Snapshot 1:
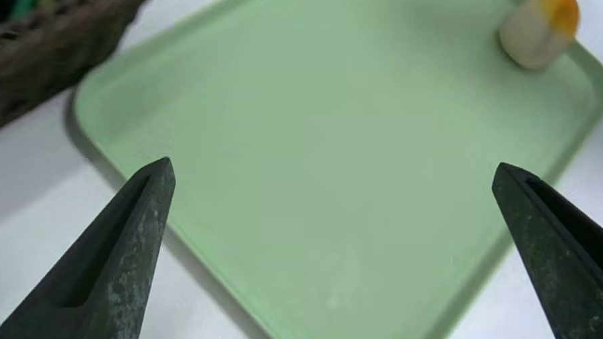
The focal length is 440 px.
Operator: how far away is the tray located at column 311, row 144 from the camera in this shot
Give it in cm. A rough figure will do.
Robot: Maybe 30 centimetres.
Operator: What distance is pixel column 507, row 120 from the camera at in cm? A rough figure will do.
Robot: 35 centimetres from the camera.
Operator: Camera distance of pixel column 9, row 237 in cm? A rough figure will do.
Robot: Pixel column 9, row 237 sits about 23 centimetres away.
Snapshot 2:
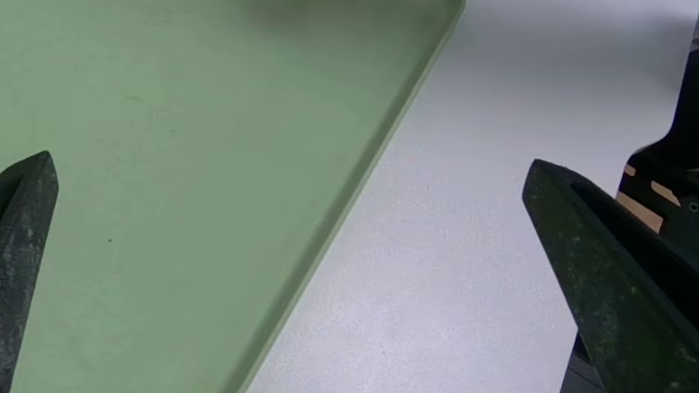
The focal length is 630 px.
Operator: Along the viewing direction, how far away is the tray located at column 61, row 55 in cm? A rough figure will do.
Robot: Its depth is about 31 centimetres.
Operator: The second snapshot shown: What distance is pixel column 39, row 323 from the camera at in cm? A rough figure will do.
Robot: About 25 centimetres from the camera.
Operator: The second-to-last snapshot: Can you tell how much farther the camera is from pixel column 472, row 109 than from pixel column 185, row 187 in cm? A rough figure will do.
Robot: It's 8 centimetres farther away.
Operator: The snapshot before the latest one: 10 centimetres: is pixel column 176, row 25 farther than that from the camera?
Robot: yes
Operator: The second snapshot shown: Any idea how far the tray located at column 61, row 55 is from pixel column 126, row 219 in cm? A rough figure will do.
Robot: Estimated: 10 centimetres.
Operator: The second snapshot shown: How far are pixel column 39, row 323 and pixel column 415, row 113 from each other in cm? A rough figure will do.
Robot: 24 centimetres
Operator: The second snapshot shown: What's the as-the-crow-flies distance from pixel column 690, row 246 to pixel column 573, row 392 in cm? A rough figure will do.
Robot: My estimate is 21 centimetres.
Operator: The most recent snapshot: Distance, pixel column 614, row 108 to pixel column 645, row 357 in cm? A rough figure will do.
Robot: It comes to 39 centimetres.
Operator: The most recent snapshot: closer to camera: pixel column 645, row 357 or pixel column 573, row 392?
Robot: Closer: pixel column 645, row 357
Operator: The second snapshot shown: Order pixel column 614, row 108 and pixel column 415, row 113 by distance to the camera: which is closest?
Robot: Pixel column 415, row 113 is in front.
